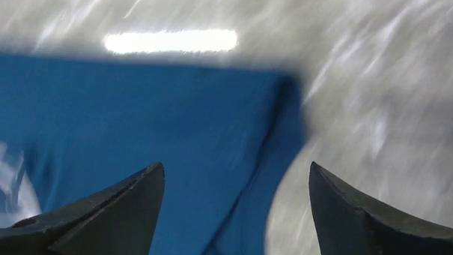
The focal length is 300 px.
Query: Please report the distance between the fingertips and the blue cloth located at column 90, row 122. In inches, please. Answer in JSON.
Result: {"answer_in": 6.1}
